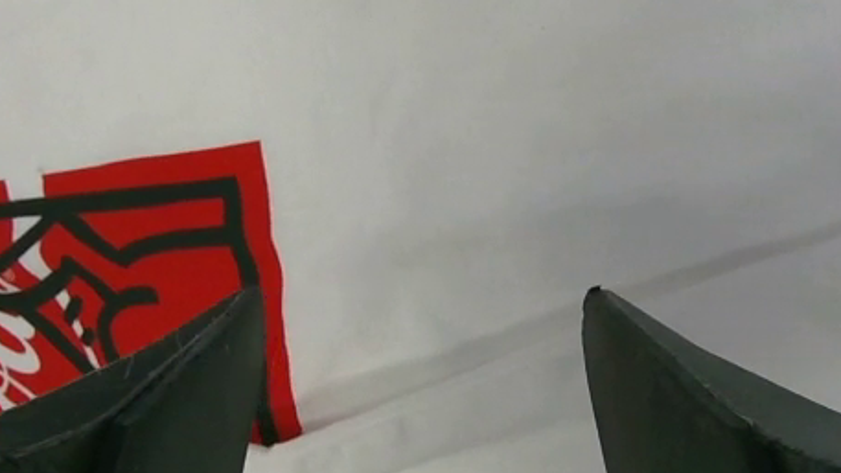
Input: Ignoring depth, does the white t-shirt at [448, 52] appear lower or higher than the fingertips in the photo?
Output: higher
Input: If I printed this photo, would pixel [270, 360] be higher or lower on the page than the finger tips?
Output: lower
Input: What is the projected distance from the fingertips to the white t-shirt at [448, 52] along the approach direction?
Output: approx. 9.5 cm
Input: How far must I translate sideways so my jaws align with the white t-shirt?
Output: right 0.7 cm
